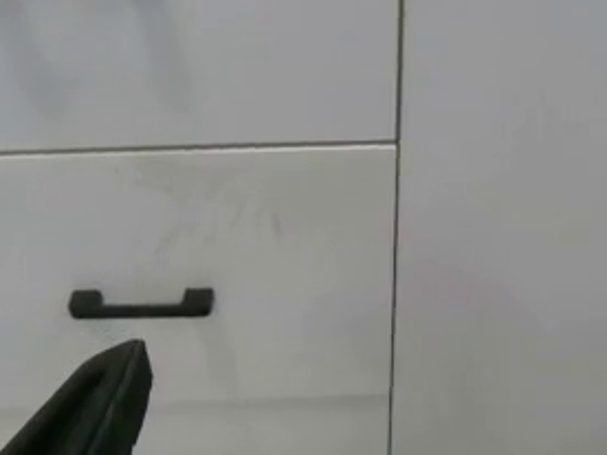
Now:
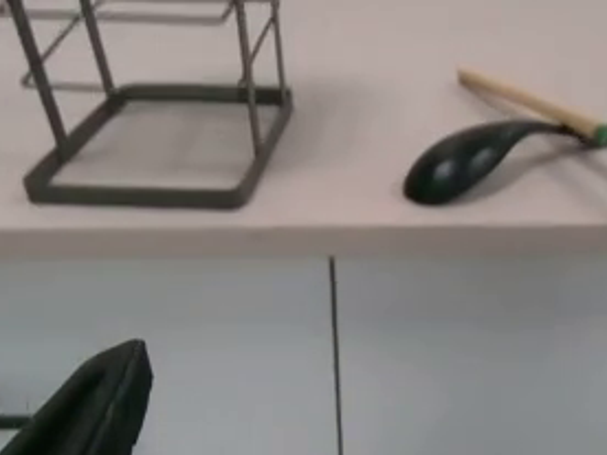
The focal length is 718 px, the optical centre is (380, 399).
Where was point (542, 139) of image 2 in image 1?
out of view
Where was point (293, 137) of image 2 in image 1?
out of view
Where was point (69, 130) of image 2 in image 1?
out of view
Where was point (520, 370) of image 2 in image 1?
out of view
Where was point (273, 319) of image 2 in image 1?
out of view
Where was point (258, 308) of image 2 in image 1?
out of view
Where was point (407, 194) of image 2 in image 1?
out of view
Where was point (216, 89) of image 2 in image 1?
out of view
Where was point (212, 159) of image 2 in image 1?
out of view
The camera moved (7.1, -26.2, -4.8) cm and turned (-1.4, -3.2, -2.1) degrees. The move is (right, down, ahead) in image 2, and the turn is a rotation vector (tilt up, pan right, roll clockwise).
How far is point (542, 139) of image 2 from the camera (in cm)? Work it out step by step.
Match in image 1: out of view, so can't triangulate
Depth by eye ≈ 42.2 cm
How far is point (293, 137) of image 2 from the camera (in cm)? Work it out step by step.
Match in image 1: out of view, so can't triangulate
Depth by eye ≈ 43.3 cm
